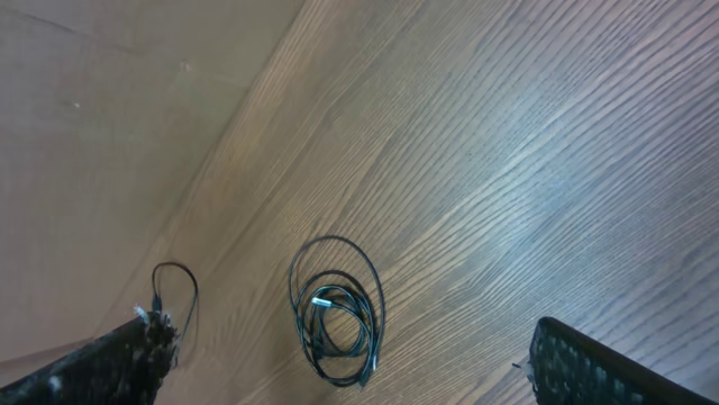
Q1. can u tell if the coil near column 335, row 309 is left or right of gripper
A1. left

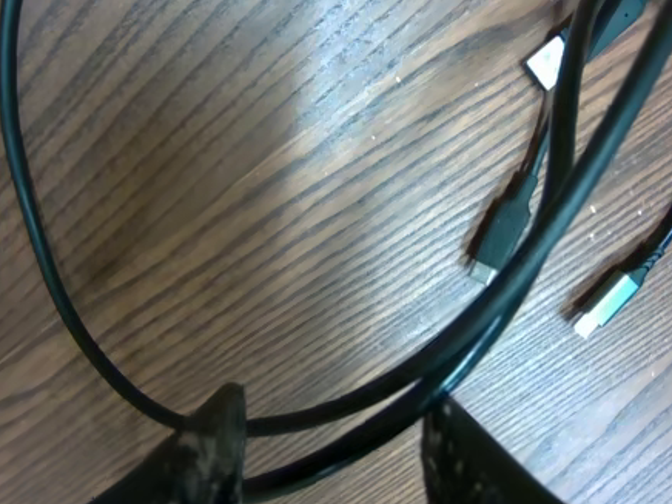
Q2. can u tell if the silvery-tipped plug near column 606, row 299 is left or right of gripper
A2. right

